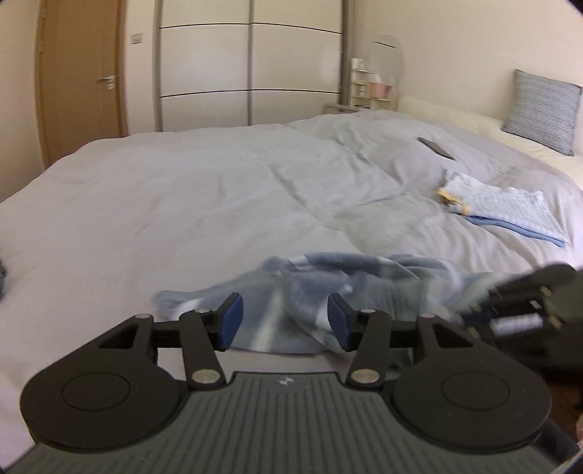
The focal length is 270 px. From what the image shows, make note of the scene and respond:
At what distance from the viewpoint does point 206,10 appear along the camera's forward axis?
1.61 m

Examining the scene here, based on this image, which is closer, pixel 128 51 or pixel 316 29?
pixel 128 51

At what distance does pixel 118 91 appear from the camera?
160.4 centimetres

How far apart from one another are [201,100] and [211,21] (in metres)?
0.73

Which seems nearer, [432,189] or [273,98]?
[432,189]

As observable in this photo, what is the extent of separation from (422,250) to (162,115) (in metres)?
2.21

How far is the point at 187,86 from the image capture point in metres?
1.87

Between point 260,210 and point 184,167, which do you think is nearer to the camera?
point 260,210

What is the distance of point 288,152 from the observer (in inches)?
32.37

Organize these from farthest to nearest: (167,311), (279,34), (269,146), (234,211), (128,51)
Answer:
(279,34) → (128,51) → (269,146) → (234,211) → (167,311)

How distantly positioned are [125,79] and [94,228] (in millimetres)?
1989

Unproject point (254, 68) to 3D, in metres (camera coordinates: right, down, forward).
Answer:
(-0.275, -1.421, 1.954)

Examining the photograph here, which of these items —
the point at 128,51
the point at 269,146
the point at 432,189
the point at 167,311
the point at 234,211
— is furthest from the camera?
the point at 128,51

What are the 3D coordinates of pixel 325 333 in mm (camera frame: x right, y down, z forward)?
(30, 77, 210)

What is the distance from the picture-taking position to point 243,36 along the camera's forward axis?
1.81 meters

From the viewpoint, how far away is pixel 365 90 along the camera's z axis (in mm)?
1851

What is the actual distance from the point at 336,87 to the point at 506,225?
7.315 ft

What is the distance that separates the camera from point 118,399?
0.05 meters

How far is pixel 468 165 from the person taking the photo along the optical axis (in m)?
0.75

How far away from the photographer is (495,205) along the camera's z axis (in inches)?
19.11

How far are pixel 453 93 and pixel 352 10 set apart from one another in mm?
1419

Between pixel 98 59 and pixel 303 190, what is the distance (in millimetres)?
2178

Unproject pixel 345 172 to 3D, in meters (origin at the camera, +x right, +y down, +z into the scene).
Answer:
(0.150, -0.170, 0.682)
